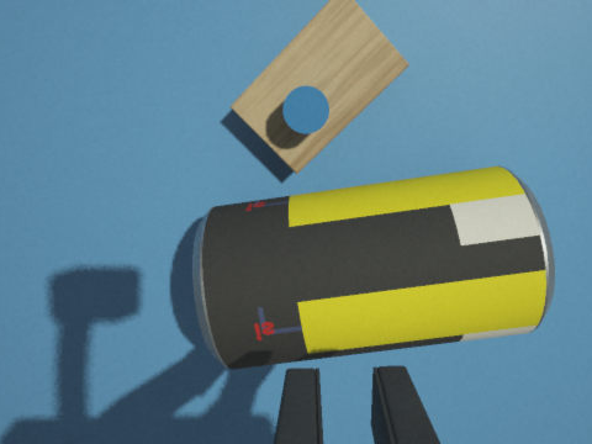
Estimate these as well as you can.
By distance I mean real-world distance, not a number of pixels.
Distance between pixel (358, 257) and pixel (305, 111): 5.6 centimetres
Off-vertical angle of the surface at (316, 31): 90°
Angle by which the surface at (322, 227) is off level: 52°
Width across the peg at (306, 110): 1.7 centimetres
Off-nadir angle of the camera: 17°
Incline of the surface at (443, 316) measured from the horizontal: 14°
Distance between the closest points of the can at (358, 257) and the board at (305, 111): 0.9 centimetres
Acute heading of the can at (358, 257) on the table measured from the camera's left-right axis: 9°
